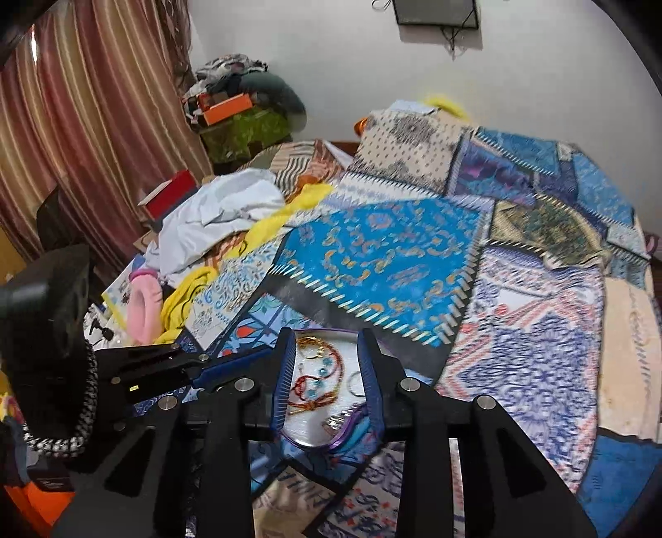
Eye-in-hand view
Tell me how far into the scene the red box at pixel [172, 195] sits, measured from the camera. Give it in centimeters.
Roughly 96.9 centimeters.
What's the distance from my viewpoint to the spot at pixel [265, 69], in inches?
Its depth is about 48.0 inches.
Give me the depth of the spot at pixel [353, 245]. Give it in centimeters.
29.4 centimeters from the camera.
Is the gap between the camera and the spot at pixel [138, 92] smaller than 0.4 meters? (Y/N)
N.
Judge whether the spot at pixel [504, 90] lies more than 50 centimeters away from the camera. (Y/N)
Y.
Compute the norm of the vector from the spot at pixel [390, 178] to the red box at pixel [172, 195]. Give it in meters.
Roughly 0.957 meters.
